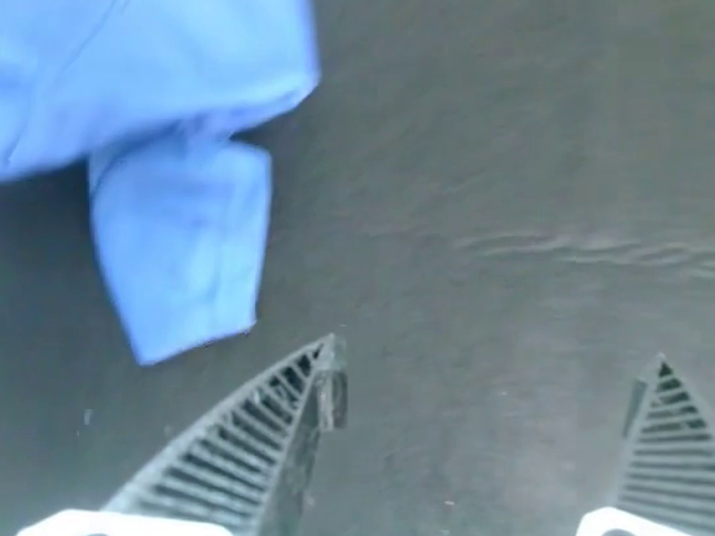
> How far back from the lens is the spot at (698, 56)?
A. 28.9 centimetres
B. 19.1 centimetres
A
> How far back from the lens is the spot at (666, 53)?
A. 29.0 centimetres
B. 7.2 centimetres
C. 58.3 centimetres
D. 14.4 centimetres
A
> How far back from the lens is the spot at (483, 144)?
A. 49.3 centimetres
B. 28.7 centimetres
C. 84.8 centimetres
B
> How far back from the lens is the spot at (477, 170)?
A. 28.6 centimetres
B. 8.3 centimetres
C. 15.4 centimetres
A
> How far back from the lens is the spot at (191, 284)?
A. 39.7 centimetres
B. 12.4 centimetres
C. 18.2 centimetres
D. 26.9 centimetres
D
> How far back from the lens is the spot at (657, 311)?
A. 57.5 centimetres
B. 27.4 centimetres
B
